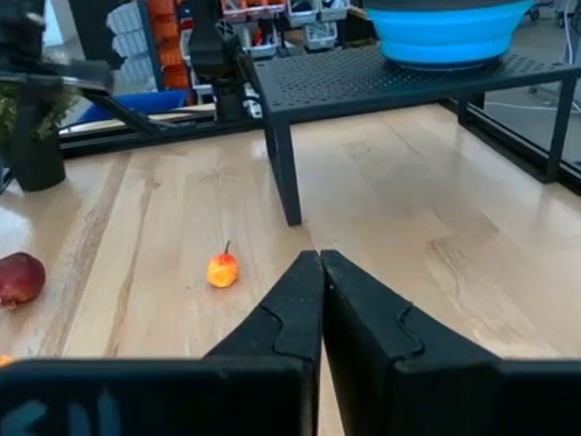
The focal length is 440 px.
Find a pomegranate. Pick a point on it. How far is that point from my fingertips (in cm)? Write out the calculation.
Where the fingertips would meet: at (316, 266), depth ≈ 10.9 cm
Pomegranate: at (18, 271), depth ≈ 41.2 cm
Ahead = object depth - fingertip depth = 41.2 - 10.9 = 30.3 cm
Right of the fingertips ≈ -25.2 cm
Down from the fingertips ≈ 5.7 cm
Straight-line distance = √(ahead² + right² + down²) = √(30.3² + (-25.2)² + 5.7²) = 39.8 cm
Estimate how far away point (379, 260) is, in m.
0.42
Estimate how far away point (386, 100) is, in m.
0.43
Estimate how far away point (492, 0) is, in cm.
41.5
